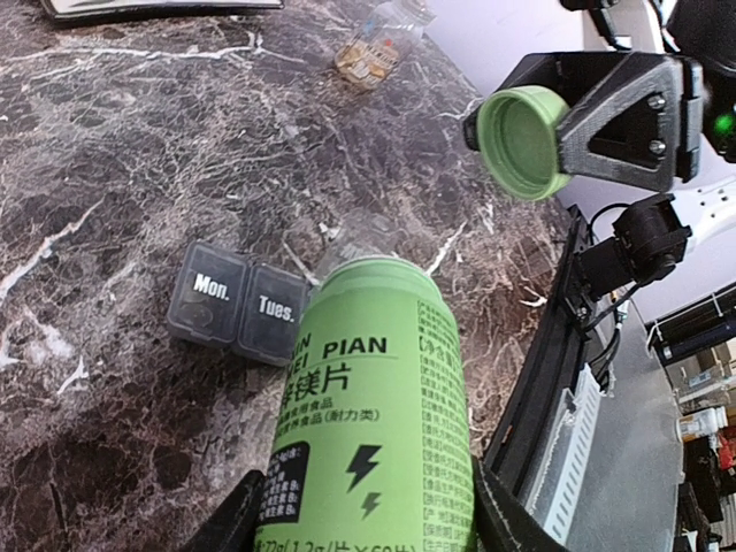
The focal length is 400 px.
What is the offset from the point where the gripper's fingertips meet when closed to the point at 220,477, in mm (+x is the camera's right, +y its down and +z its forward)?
(-58, 26, 45)

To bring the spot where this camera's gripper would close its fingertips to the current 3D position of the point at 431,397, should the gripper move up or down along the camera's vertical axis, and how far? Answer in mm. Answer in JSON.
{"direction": "up", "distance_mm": 29}

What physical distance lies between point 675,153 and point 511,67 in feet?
1.705

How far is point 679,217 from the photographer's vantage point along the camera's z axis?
0.331 metres

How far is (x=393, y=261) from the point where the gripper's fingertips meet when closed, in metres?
0.064

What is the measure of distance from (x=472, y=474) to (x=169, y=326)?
114 mm

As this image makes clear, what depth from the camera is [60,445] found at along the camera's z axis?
0.346 feet

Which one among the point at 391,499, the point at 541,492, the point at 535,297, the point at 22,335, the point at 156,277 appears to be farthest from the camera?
the point at 535,297

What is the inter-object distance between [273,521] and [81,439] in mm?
99

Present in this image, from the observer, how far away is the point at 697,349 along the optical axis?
0.548 metres

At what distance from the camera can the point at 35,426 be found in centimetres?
10.2

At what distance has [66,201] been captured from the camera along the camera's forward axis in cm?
14.2

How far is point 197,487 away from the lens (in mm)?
130

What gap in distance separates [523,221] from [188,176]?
361mm

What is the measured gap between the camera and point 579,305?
394 millimetres

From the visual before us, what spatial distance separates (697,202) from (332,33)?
1.442 feet

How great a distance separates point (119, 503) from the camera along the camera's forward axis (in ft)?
0.360

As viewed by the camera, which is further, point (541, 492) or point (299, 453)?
point (541, 492)

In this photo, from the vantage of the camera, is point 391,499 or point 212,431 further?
point 212,431

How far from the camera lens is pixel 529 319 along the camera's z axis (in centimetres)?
33.2

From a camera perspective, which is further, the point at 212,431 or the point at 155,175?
the point at 155,175

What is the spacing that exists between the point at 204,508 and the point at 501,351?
0.234 metres

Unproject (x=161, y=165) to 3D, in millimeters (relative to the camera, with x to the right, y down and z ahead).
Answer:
(-101, -58, 180)

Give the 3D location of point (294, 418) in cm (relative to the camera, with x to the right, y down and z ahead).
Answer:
(-1.4, 3.0, 8.0)

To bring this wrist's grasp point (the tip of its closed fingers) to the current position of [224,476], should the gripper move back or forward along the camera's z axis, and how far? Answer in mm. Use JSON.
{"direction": "forward", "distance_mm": 46}

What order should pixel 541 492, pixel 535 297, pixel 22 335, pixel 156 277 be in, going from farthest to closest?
pixel 535 297
pixel 541 492
pixel 156 277
pixel 22 335

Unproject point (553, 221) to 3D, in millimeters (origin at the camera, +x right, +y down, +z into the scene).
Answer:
(266, -77, 488)
